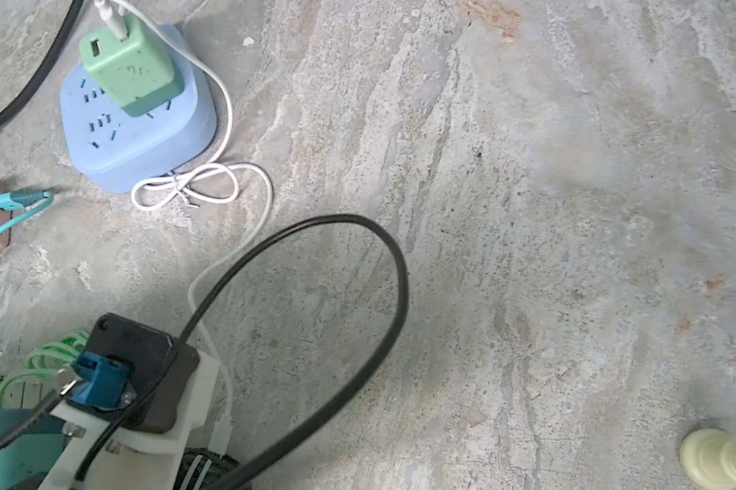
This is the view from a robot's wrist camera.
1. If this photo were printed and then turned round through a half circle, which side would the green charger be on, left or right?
right
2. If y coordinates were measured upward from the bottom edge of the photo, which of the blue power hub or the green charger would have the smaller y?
the blue power hub
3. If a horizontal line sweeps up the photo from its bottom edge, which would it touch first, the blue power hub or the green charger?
the blue power hub
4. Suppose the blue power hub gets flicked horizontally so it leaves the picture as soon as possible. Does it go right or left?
left
